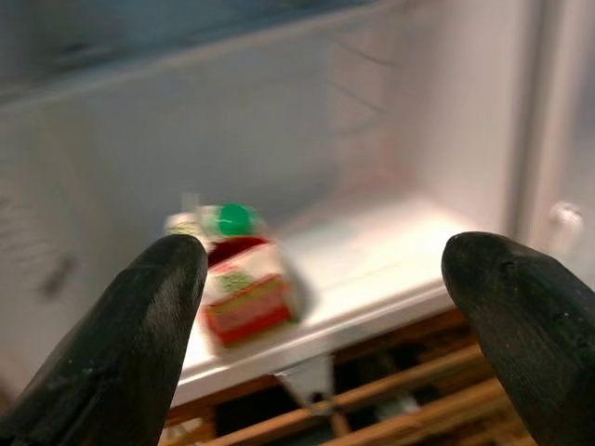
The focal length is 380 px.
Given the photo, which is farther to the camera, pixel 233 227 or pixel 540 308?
pixel 233 227

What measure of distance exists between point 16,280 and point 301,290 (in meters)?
0.202

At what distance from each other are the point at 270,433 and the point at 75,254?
9.20 inches

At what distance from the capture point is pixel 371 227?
334 millimetres

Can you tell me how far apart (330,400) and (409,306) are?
0.086 m

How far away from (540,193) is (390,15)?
188mm

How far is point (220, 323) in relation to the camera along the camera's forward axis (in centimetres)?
25.2

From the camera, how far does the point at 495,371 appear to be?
8.0 cm

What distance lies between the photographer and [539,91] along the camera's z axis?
0.212 metres

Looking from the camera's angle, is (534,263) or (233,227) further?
(233,227)

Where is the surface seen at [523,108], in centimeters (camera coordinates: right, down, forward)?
(13.6, -6.7, 22.4)

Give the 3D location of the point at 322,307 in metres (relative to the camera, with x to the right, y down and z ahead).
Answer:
(0.017, 0.062, 0.264)

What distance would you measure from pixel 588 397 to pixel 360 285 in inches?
8.60

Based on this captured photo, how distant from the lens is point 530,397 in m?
0.070

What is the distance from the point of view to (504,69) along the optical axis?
225 millimetres

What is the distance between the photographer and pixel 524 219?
0.848 ft

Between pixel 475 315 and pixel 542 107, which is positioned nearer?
pixel 475 315

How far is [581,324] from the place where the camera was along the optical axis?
60mm

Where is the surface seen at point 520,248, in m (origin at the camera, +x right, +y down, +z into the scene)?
(0.047, 0.006, 0.078)

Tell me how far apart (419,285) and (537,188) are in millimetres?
100

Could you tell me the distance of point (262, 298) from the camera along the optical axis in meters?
0.255
